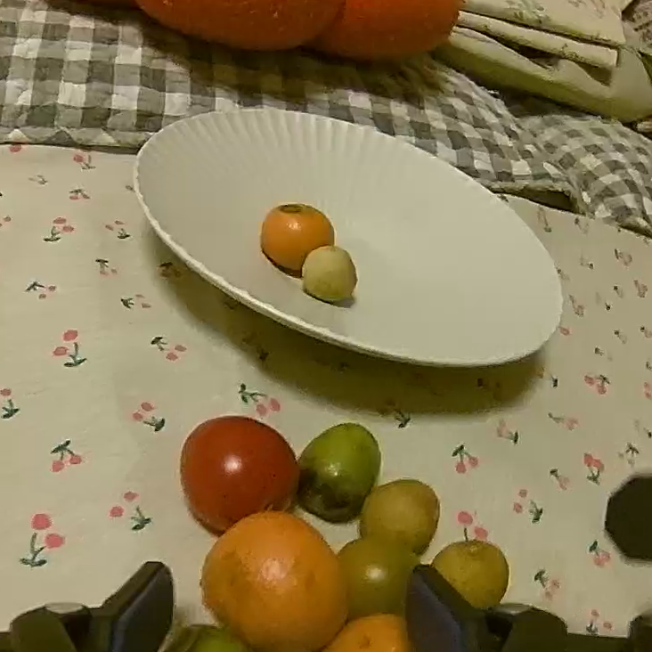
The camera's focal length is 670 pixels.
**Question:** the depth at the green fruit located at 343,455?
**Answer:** Approx. 22.1 cm.

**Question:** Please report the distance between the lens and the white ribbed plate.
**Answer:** Approx. 33.1 cm.

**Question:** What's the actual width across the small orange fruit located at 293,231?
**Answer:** Approx. 3.3 cm.

